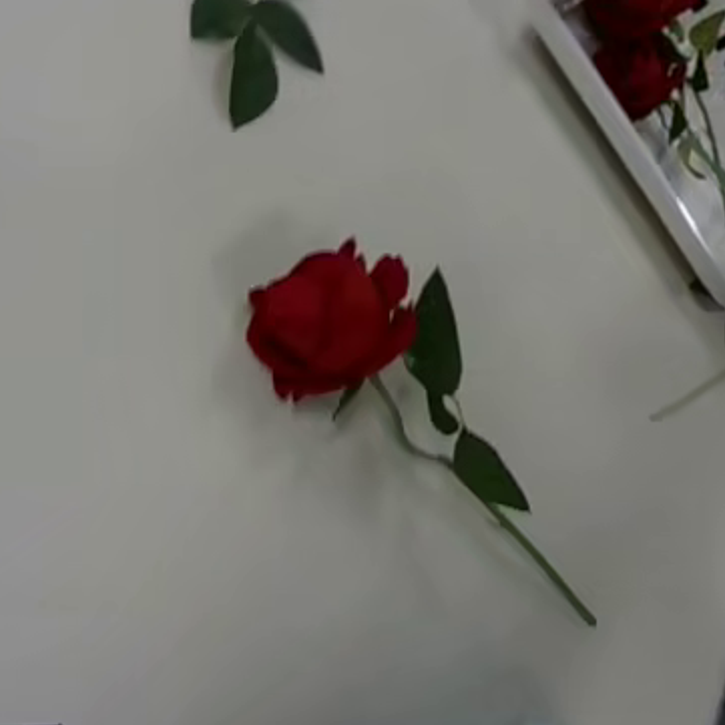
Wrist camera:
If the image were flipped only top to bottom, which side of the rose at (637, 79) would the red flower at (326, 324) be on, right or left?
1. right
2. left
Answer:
2
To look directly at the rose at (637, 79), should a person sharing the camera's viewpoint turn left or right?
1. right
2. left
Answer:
1
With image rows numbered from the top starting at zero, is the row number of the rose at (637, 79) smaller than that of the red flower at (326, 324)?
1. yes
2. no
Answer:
1
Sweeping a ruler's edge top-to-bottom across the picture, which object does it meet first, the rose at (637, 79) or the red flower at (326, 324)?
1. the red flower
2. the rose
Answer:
2
